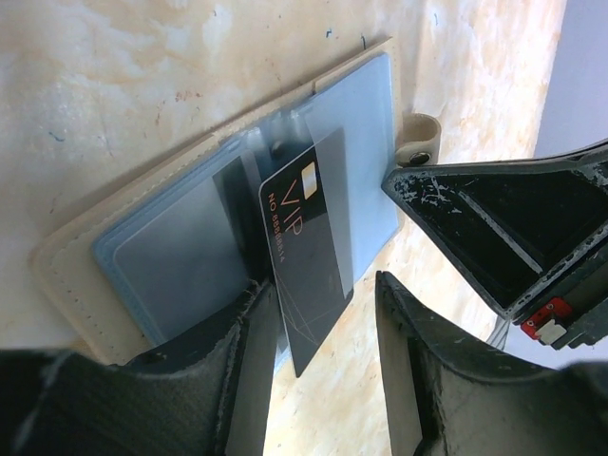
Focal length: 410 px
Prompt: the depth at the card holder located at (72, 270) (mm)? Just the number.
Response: 93

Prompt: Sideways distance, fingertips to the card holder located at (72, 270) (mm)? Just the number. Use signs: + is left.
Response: 58

